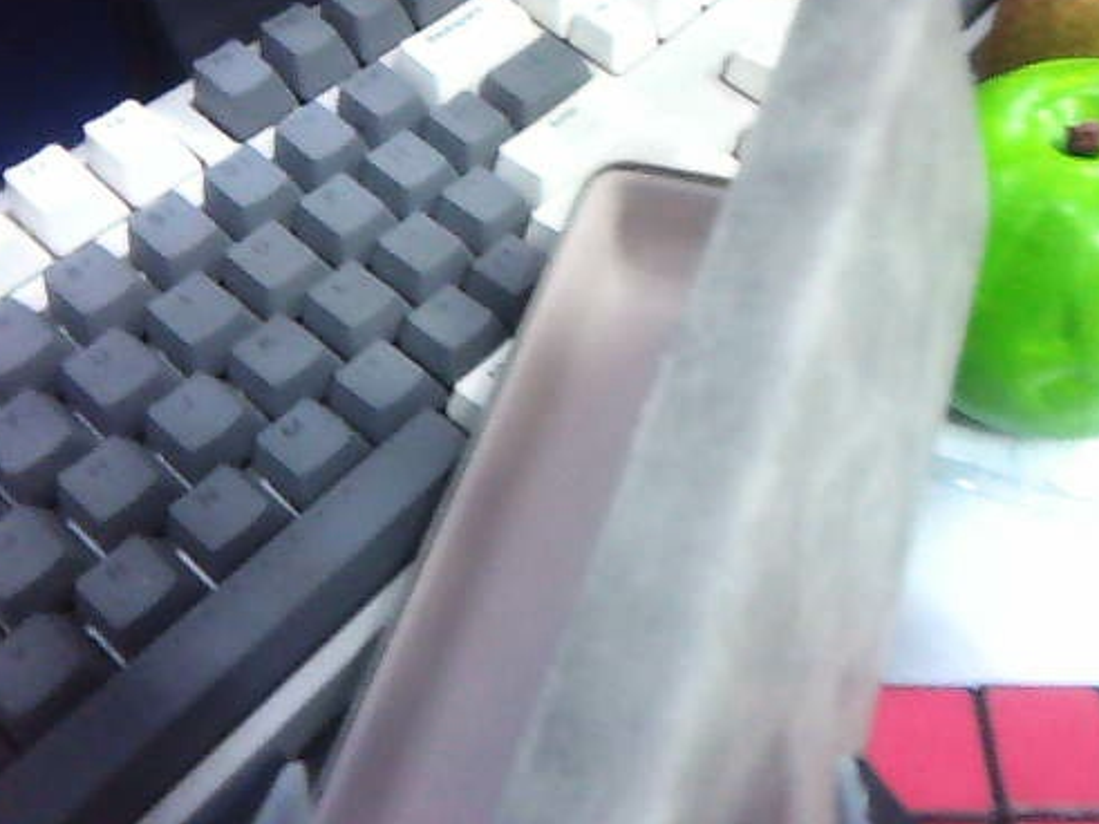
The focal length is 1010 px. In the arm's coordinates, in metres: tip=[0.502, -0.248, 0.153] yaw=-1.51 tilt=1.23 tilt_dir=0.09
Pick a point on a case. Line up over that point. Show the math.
Case: pixel (757, 498)
Where the gripper would land: (564, 770)
Gap right in the image ≈ 0.018 m
Gap up in the image ≈ 0.022 m
Image right, in the arm's axes = (cos(yaw), sin(yaw)) = (cos(-1.51), sin(-1.51)) = (0.061, -0.998)
Image up, in the arm's axes = (-sin(yaw), cos(yaw)) = (0.998, 0.061)
Move = gap right * image right + gap up * image up = 0.018 * (0.061, -0.998) + 0.022 * (0.998, 0.061) = (0.023, -0.017) m
Goal = tip + move = (0.502, -0.248) + (0.023, -0.017) = (0.525, -0.265) m
Length of the move = sqrt(0.023^2 + (-0.017)^2) = 0.029 m
Lined up to begin with (within 0.02 m)? 0.029 >= 0.02, so no
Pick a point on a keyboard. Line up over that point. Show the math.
Keyboard: pixel (267, 294)
Where the gripper would land: (564, 770)
Gap right in the image ≈ -0.077 m
Gap up in the image ≈ 0.113 m
Image right, in the arm's axes = (cos(yaw), sin(yaw)) = (cos(-1.51), sin(-1.51)) = (0.061, -0.998)
Image up, in the arm's axes = (-sin(yaw), cos(yaw)) = (0.998, 0.061)
Move = gap right * image right + gap up * image up = -0.077 * (0.061, -0.998) + 0.113 * (0.998, 0.061) = (0.108, 0.084) m
Goal = tip + move = (0.502, -0.248) + (0.108, 0.084) = (0.610, -0.164) m
Length of the move = sqrt(0.108^2 + 0.084^2) = 0.137 m
Lined up to begin with (within 0.02 m)? 0.137 >= 0.02, so no
